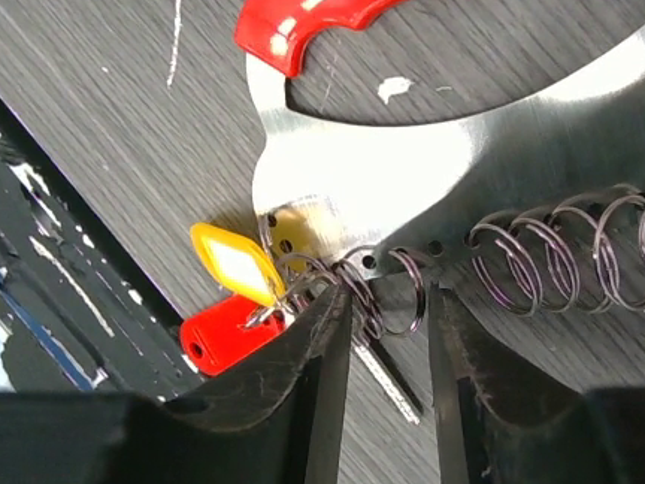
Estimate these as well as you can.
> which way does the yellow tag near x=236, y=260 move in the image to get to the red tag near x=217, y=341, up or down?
down
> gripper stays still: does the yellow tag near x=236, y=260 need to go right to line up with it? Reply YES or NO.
YES
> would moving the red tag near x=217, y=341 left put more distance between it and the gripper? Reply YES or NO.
YES
